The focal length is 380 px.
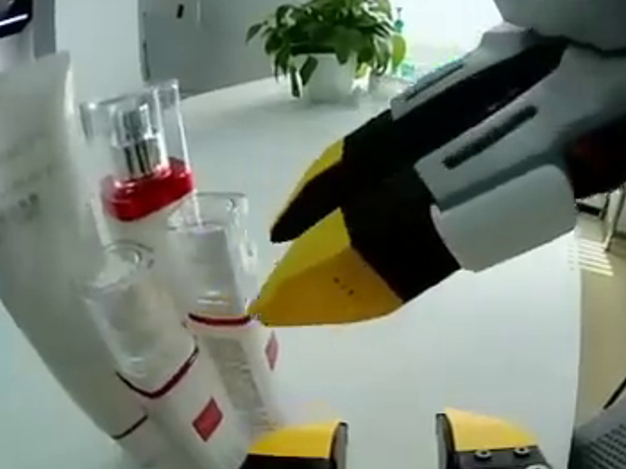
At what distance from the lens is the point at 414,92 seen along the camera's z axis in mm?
134

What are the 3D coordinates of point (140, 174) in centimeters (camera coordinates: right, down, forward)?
(-7.1, -2.4, 14.0)

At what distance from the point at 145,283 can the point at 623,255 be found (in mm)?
2127

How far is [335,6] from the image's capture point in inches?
31.33

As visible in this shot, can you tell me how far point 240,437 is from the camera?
0.16 m

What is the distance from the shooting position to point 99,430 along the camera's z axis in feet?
0.58

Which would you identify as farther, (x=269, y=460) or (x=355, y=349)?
(x=355, y=349)

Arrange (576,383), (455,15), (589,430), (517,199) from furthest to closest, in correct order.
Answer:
(455,15) → (576,383) → (589,430) → (517,199)

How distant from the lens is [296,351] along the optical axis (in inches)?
8.98

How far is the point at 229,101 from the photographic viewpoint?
1.04 meters

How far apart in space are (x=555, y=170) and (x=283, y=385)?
184 mm

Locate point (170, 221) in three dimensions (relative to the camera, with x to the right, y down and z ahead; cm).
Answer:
(-5.8, -0.5, 14.6)

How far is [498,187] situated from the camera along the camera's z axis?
7.6cm

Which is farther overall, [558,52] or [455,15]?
[455,15]

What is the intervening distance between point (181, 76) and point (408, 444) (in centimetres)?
363.4

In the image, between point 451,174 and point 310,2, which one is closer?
point 451,174

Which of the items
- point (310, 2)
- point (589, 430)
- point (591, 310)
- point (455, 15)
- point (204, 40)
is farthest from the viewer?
point (204, 40)

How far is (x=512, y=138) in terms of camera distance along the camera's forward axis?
0.252 ft

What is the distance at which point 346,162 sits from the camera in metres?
0.13

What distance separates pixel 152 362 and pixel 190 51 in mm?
3519

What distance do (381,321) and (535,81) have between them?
18.2 centimetres

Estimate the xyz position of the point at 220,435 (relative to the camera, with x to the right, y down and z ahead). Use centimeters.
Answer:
(-4.3, 8.3, 14.0)

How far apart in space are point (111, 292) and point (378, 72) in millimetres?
961
